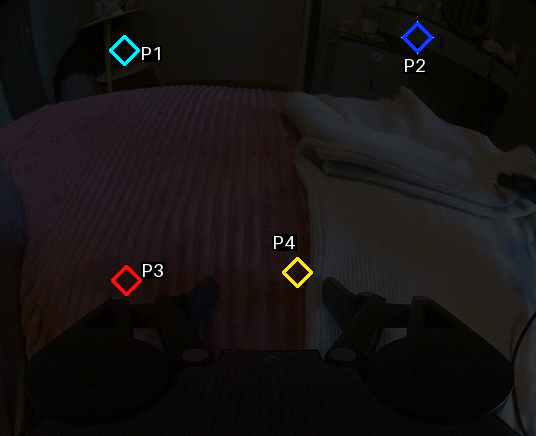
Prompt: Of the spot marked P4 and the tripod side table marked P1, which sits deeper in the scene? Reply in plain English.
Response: Of the spot marked P4 and the tripod side table marked P1, the one farther from the camera is the tripod side table marked P1.

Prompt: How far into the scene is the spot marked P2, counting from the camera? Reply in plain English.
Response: The distance between the lens and the spot marked P2 is 810 mm.

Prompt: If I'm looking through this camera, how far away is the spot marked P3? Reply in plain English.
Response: By my estimate, the spot marked P3 is 151 mm from the camera.

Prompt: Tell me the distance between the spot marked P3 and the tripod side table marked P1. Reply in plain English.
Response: The Euclidean distance from the spot marked P3 to the tripod side table marked P1 measures 1944 mm.

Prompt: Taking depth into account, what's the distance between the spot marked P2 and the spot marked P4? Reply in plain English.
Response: In the real scene, the spot marked P2 and the spot marked P4 are separated by 1325 mm, point to point.

